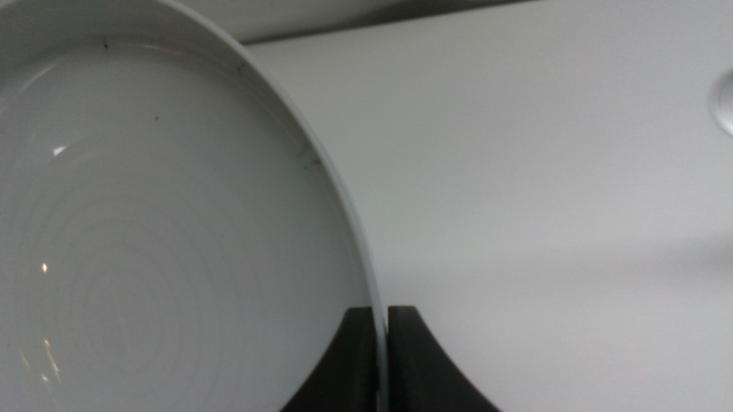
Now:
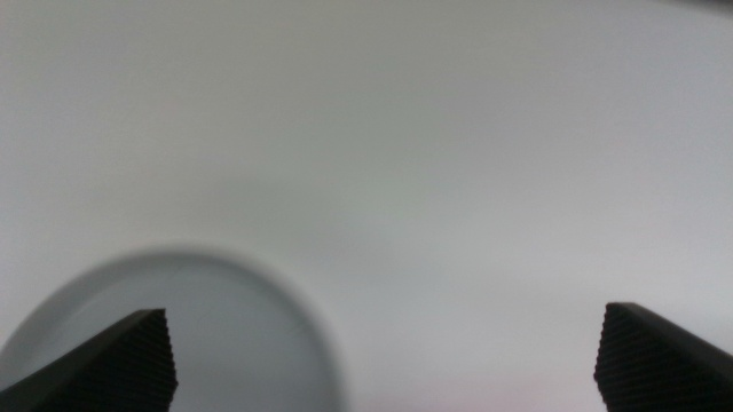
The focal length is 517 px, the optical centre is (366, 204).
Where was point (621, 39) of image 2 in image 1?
[442, 42]
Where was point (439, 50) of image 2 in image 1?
[301, 100]
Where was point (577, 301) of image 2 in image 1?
[449, 267]
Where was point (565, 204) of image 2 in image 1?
[422, 190]
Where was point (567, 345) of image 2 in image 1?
[448, 306]
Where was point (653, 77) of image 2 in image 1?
[474, 63]
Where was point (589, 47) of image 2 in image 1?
[417, 58]
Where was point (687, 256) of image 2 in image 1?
[535, 202]
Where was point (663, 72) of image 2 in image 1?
[482, 57]
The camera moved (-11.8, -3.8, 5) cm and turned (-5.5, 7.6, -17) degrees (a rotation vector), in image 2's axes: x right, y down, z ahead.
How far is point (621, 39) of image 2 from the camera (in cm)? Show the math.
Match in image 1: (442, 42)
Lens distortion: small
With the camera's turn undone = (442, 42) rotated by (5.5, -7.6, 17) degrees = (427, 10)
Parallax in x = 427 - 621 = -194 px
Pixels from centre = 427 - 366 = 61 px
Depth = (focal length * move right - pixels from centre * move ahead) / parallax = (517 * (-11.8) - 61 * 5) / (-194) = (-6100.6 - 305) / (-194) = -6405.6 / (-194) = 33.0 cm
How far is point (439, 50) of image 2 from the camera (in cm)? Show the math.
Match in image 1: (301, 100)
Lens distortion: small
With the camera's turn undone = (301, 100) rotated by (5.5, -7.6, 17) degrees = (271, 19)
Parallax in x = 271 - 439 = -168 px
Pixels from centre = 271 - 366 = -95 px
Depth = (focal length * move right - pixels from centre * move ahead) / parallax = (517 * (-11.8) - (-95) * 5) / (-168) = (-6100.6 - (-475)) / (-168) = -5625.6 / (-168) = 33.5 cm
